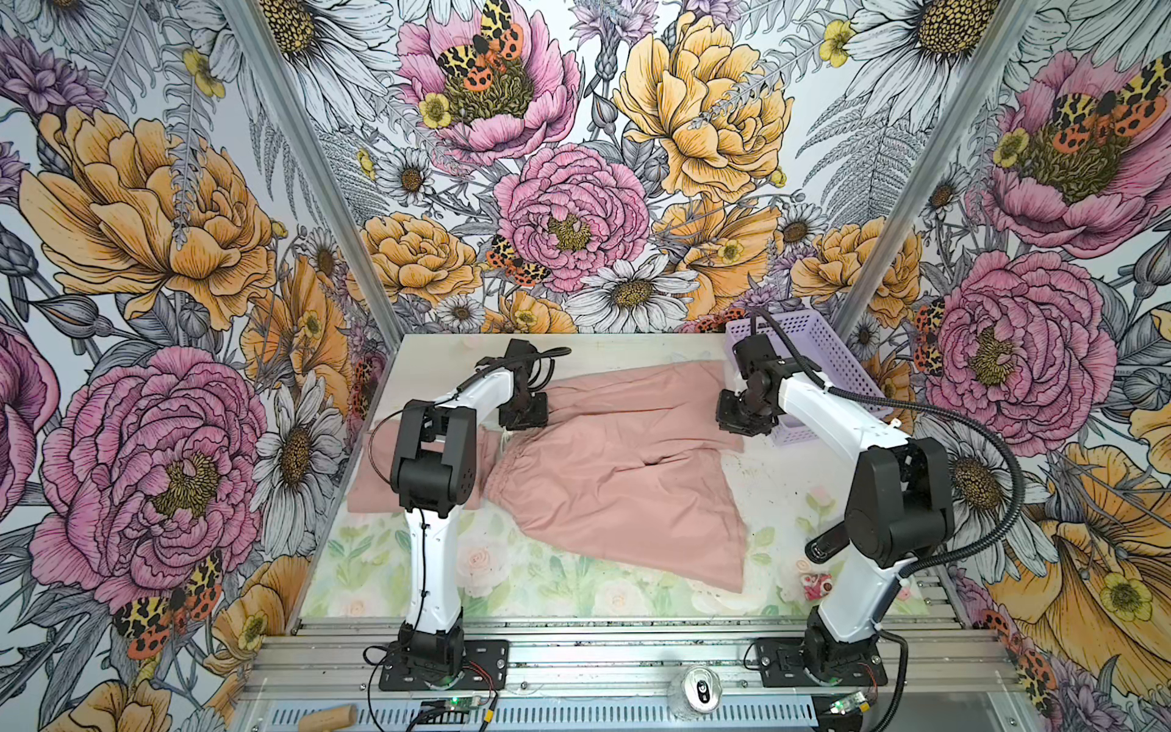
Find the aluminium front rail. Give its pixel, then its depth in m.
(312, 662), 0.759 m
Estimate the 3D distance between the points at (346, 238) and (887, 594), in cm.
115.5
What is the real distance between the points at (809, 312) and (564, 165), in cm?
71.7
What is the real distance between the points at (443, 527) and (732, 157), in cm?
85.0
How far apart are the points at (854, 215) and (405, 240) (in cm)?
100.0
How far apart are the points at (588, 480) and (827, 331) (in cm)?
70.6
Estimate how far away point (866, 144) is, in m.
0.901
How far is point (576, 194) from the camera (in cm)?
97.4
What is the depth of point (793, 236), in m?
1.052
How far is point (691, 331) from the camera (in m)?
1.277
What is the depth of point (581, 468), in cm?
95.7
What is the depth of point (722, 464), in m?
0.997
